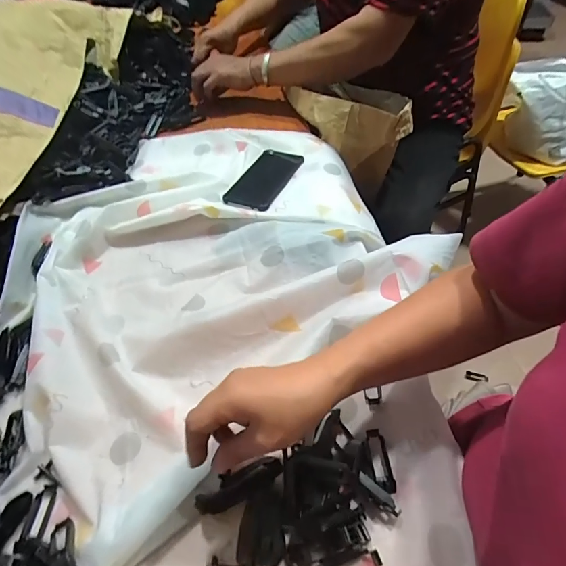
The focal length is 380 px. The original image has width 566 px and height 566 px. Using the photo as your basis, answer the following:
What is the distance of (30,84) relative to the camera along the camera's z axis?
0.672m

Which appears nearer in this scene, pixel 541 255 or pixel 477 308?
pixel 541 255

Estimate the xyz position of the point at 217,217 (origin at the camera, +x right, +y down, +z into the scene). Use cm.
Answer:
(-9.4, -9.4, 54.5)

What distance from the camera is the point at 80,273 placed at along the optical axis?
500 mm

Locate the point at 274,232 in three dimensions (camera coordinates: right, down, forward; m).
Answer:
(-0.012, -0.069, 0.521)

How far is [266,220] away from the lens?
1.755ft

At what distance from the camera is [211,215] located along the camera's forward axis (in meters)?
0.541

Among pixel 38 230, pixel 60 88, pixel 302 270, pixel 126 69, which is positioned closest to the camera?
pixel 302 270

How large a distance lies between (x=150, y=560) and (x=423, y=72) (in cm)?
92.2

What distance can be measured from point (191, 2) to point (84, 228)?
100.0cm

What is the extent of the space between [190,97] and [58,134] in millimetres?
264

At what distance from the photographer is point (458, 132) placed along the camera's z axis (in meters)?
0.843

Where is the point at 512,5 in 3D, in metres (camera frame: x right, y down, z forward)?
(0.482, -0.584, 0.815)

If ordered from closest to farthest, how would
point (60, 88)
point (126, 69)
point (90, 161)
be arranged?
1. point (90, 161)
2. point (60, 88)
3. point (126, 69)

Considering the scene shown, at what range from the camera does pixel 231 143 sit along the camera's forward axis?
67.1 centimetres

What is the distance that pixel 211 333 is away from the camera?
0.436 meters

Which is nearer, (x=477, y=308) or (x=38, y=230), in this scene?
(x=477, y=308)

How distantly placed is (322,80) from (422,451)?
2.233 feet

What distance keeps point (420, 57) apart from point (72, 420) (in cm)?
83.4

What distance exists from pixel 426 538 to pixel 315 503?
9.4cm

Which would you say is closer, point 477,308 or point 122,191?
point 477,308

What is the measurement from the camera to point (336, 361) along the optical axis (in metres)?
0.300

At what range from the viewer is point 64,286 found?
0.482 m
